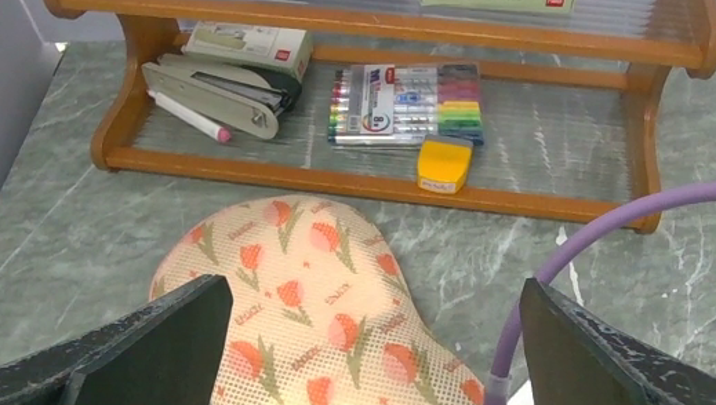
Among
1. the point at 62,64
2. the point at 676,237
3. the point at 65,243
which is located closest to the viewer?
the point at 676,237

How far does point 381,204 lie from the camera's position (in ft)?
1.733

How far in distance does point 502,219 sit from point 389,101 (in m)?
0.156

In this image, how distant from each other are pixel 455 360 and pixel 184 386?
0.991ft

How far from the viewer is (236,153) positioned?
570 millimetres

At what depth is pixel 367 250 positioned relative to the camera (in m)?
0.450

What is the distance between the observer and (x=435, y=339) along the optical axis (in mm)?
412

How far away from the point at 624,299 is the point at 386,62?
1.048 ft

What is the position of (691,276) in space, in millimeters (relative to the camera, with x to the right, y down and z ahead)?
(274, 60, 466)

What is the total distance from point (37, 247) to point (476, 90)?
415 millimetres

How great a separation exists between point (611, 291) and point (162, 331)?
430mm

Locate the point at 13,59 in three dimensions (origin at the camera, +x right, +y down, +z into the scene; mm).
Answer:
(-356, -147, 642)

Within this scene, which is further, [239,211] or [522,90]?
[522,90]

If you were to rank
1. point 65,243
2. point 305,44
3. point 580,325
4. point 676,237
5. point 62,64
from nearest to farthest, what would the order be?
point 580,325 → point 676,237 → point 65,243 → point 305,44 → point 62,64

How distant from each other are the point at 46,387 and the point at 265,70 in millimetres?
525

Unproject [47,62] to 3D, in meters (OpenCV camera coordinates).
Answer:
(-0.349, -0.158, 0.698)

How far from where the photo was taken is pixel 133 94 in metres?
0.580

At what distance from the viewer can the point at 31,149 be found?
593 millimetres

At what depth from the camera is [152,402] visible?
104mm

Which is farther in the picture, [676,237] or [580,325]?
[676,237]

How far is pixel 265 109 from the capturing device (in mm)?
541

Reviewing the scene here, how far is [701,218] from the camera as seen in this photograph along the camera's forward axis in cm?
50.0

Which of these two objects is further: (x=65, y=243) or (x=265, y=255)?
(x=65, y=243)
